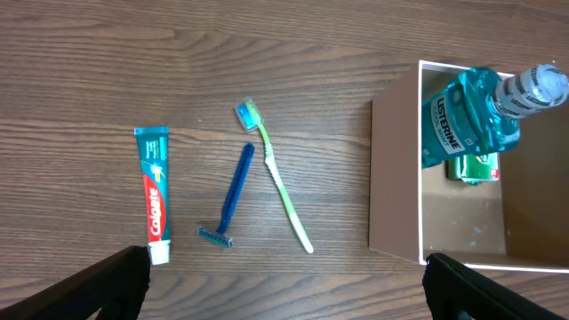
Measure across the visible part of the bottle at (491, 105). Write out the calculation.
Physical span ≈ 7.3 cm
Opposite edges: (483, 67), (501, 151)
Apparent span = √((501 − 483)² + (151 − 67)²) = 86 px
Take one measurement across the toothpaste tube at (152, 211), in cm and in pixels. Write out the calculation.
Physical span ≈ 14.4 cm
Opposite edges: (151, 127), (153, 264)
Apparent span = √((153 − 151)² + (264 − 127)²) = 137 px
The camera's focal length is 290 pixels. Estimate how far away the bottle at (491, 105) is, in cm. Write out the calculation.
Depth = focal length × physical span / apparent span = 290 × 7.3 / 86 = 24.6 cm
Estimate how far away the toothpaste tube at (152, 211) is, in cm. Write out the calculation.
Depth = focal length × physical span / apparent span = 290 × 14.4 / 137 = 30.5 cm
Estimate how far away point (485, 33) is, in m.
0.414
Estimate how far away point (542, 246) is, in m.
0.316
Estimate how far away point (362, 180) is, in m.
0.350
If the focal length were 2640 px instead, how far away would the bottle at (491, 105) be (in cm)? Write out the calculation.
Depth = focal length × physical span / apparent span = 2640 × 7.3 / 86 = 224.1 cm
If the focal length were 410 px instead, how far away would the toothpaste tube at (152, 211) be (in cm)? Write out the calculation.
Depth = focal length × physical span / apparent span = 410 × 14.4 / 137 = 43.1 cm
